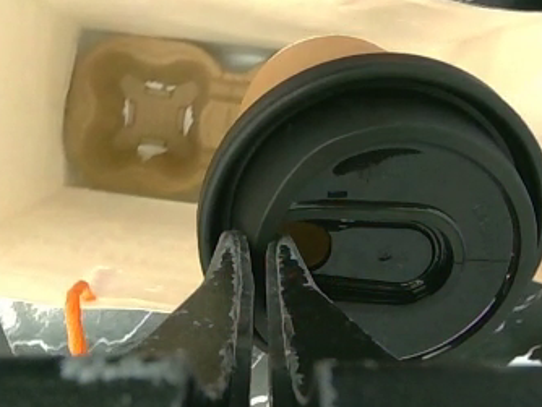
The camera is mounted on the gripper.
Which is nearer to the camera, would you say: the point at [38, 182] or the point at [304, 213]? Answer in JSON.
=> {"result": "point at [304, 213]"}
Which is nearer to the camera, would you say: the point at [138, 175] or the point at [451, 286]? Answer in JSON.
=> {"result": "point at [451, 286]"}
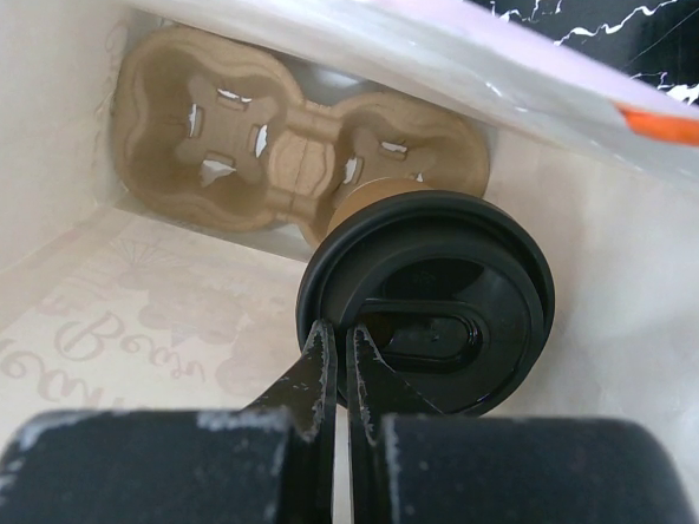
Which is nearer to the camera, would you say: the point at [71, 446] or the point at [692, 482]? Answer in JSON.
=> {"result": "point at [71, 446]"}
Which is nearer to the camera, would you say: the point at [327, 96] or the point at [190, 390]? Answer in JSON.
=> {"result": "point at [190, 390]"}
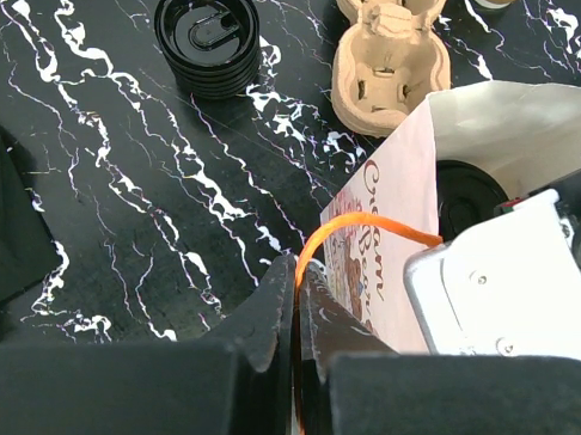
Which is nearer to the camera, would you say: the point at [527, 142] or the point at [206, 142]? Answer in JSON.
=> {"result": "point at [527, 142]"}
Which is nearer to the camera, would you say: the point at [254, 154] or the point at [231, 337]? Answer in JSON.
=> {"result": "point at [231, 337]"}
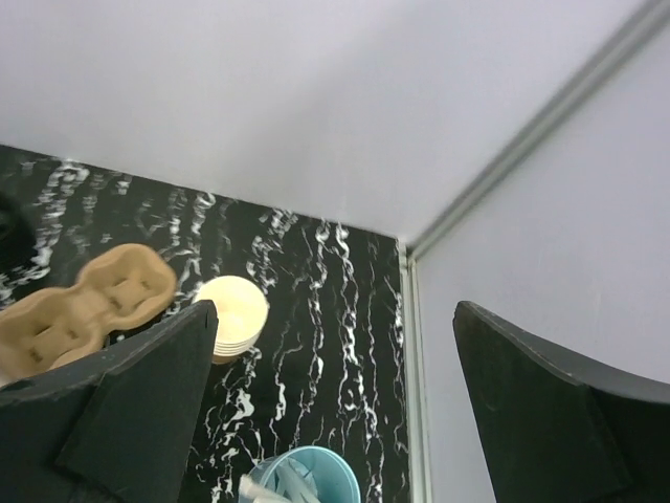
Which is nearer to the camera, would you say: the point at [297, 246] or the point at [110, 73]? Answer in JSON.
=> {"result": "point at [110, 73]"}
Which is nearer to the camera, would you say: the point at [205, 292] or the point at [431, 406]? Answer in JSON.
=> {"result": "point at [205, 292]"}
